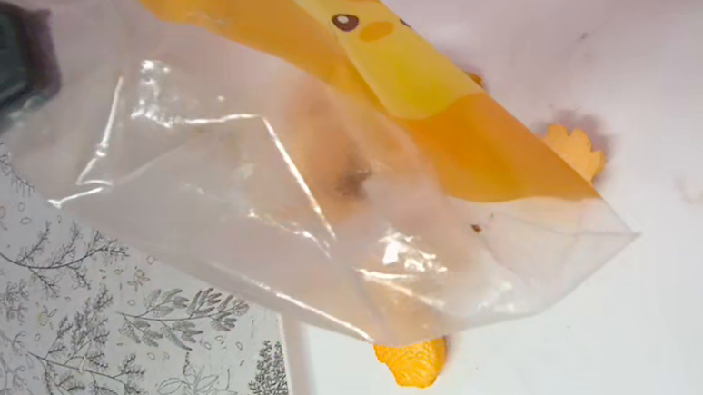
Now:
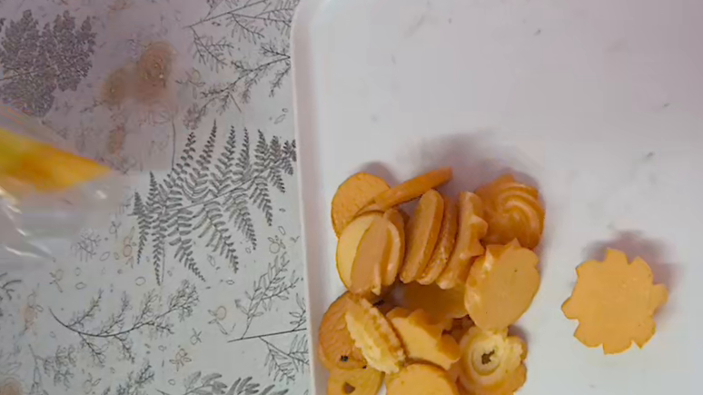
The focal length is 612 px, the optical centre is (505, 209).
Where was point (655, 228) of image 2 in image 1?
[592, 103]
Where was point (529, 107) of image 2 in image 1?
[469, 0]
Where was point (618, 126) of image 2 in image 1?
[553, 11]
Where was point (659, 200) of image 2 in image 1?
[595, 77]
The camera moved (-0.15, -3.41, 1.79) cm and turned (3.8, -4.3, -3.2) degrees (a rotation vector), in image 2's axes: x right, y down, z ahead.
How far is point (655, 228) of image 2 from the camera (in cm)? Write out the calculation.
Same point in image 1: (592, 103)
Lens distortion: small, but non-square pixels can throw off triangulation
Estimated depth ~ 28.4 cm
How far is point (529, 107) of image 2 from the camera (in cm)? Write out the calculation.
Same point in image 1: (469, 0)
Lens distortion: small, but non-square pixels can throw off triangulation
Estimated depth ~ 32.1 cm
